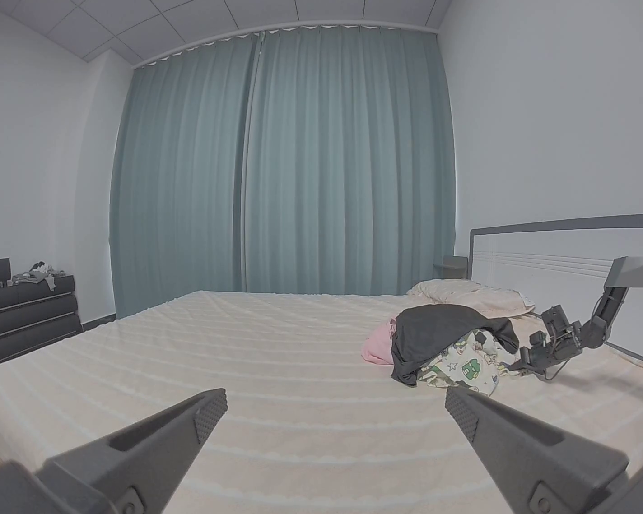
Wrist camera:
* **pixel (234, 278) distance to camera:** 184.6 centimeters
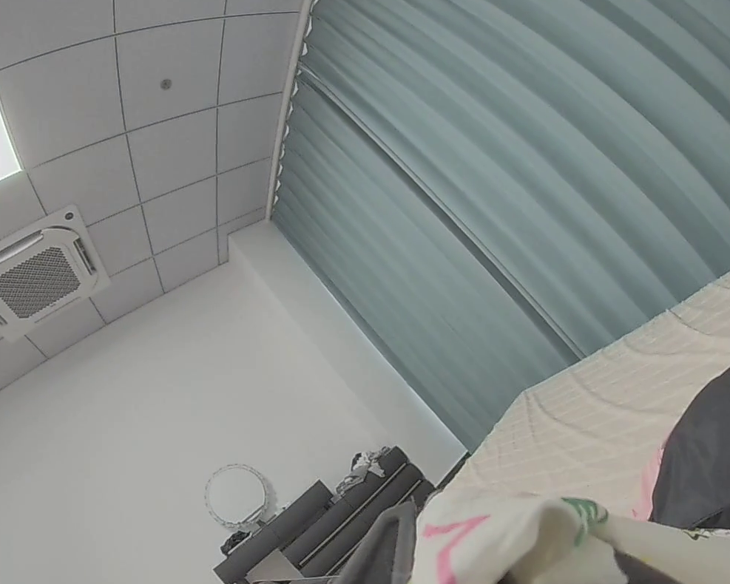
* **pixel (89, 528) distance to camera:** 232.0 centimeters
